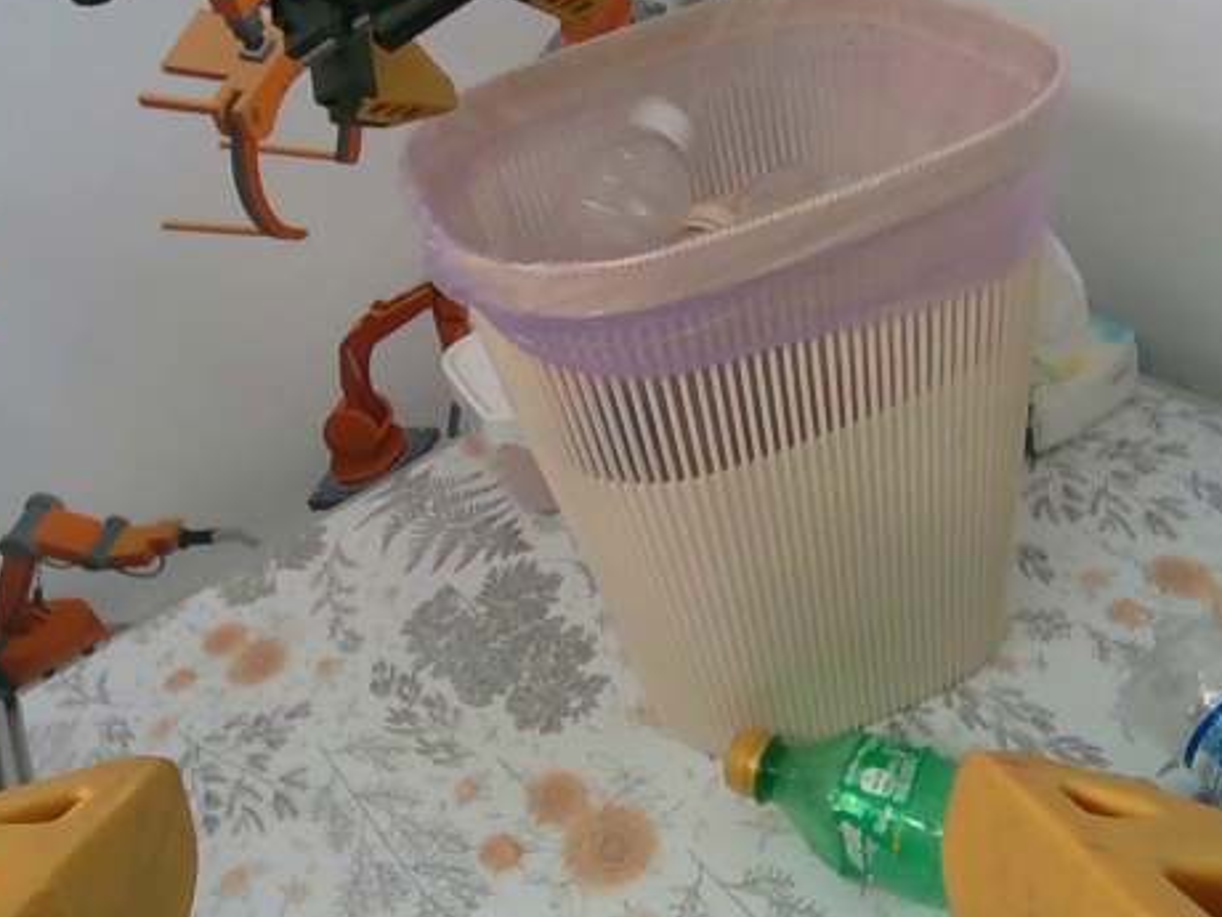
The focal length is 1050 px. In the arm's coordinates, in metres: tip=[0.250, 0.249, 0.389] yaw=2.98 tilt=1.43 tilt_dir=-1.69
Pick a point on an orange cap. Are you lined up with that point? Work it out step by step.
Orange cap: at (745, 764)
Going straight down, the gripper lands: below the image
Error right in the image ≈ 0.003 m
Error up in the image ≈ 0.247 m
Image right, in the arm's axes = (cos(yaw), sin(yaw)) = (cos(2.98), sin(2.98)) = (-0.987, 0.161)
Image up, in the arm's axes = (-sin(yaw), cos(yaw)) = (-0.161, -0.987)
Move = error right × image right + error up × image up = 0.003 × (-0.987, 0.161) + 0.247 × (-0.161, -0.987) = (-0.043, -0.243) m
New position = tip + move = (0.250, 0.249) + (-0.043, -0.243) = (0.207, 0.006) m
Distance to move = √((-0.043)² + (-0.243)²) = 0.247 m
Lined up (within 0.02 m)? 0.247 ≥ 0.02, so no
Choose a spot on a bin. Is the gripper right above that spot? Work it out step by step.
Bin: at (827, 455)
Going straight down, the gripper lands: below the image
Error right in the image ≈ 0.059 m
Error up in the image ≈ 0.265 m
Image right, in the arm's axes = (cos(yaw), sin(yaw)) = (cos(2.98), sin(2.98)) = (-0.987, 0.161)
Image up, in the arm's axes = (-sin(yaw), cos(yaw)) = (-0.161, -0.987)
Move = error right × image right + error up × image up = 0.059 × (-0.987, 0.161) + 0.265 × (-0.161, -0.987) = (-0.101, -0.252) m
New position = tip + move = (0.250, 0.249) + (-0.101, -0.252) = (0.149, -0.003) m
Distance to move = √((-0.101)² + (-0.252)²) = 0.271 m
Lined up (within 0.02 m)? 0.271 ≥ 0.02, so no
